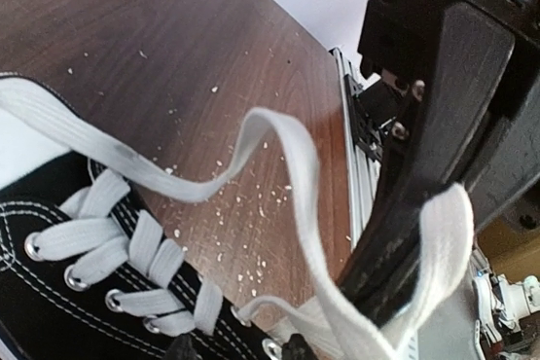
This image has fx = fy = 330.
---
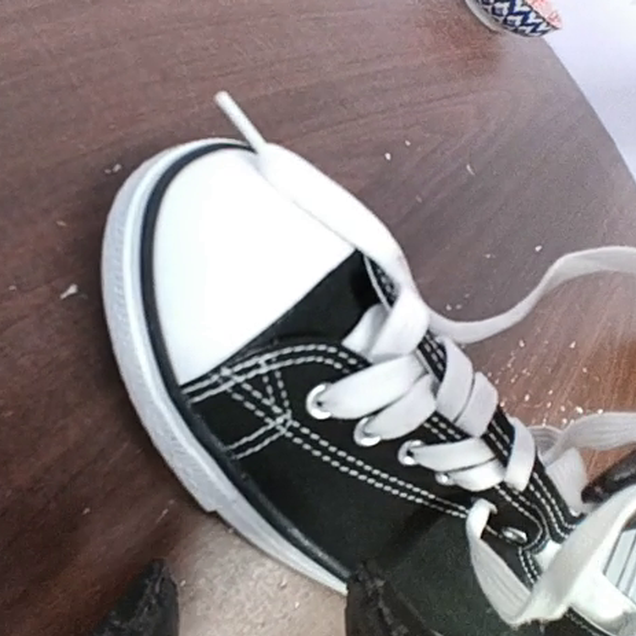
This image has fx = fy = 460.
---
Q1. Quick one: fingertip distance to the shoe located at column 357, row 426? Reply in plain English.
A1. The gap from the gripper tips to the shoe located at column 357, row 426 is around 4.7 centimeters.

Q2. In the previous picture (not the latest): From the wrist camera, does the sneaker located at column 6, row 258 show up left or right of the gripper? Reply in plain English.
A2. To center on the sneaker located at column 6, row 258, the arm must translate left.

